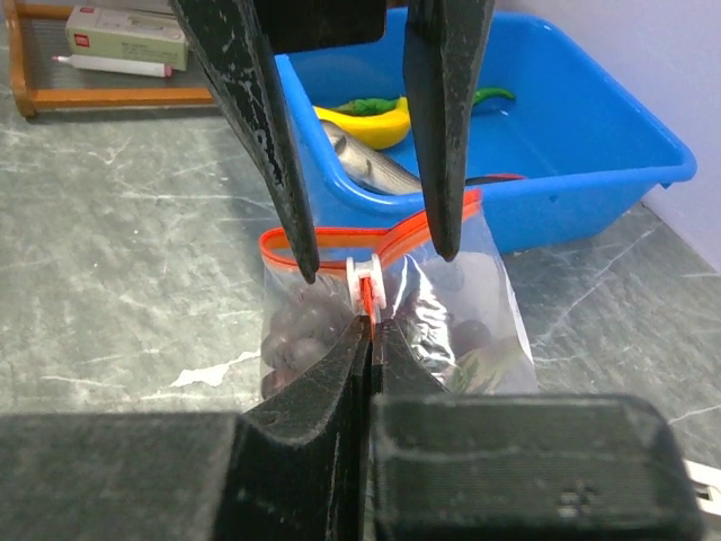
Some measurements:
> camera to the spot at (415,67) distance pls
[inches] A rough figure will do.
That's 6 in.
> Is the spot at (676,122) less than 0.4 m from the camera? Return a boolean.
False
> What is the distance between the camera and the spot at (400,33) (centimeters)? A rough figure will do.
Estimated at 55 cm.
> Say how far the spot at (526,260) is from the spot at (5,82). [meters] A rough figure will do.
Looks like 0.57 m.
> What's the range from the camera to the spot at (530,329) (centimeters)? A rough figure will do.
Its depth is about 45 cm.
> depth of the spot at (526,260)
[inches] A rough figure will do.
Around 20 in.
